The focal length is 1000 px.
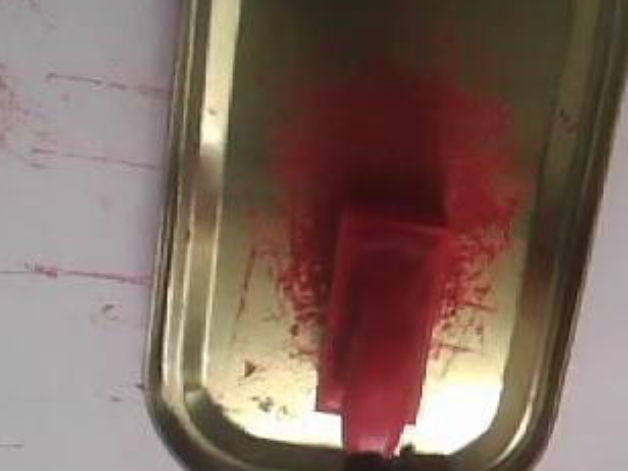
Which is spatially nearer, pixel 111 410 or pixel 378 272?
pixel 378 272

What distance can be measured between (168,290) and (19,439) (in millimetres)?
48

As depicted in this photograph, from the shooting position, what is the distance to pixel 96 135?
0.203m

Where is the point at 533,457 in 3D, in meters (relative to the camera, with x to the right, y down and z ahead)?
(0.047, 0.047, 0.210)

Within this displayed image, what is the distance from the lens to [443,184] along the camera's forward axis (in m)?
0.201

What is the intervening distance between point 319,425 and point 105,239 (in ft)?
0.194

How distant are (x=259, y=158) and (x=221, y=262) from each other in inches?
0.91

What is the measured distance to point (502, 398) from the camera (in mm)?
209

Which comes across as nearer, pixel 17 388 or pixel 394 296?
pixel 394 296

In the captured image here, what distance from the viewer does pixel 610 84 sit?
7.59 inches

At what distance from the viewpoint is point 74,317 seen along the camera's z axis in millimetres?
212

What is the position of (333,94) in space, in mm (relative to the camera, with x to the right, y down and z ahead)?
(4, -28, 199)

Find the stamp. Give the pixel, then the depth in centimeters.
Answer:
[384,325], 19.1 centimeters

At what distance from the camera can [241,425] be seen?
214mm

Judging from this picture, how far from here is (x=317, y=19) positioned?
0.640 feet

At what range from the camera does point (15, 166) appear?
205mm

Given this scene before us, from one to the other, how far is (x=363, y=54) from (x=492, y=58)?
0.025 m
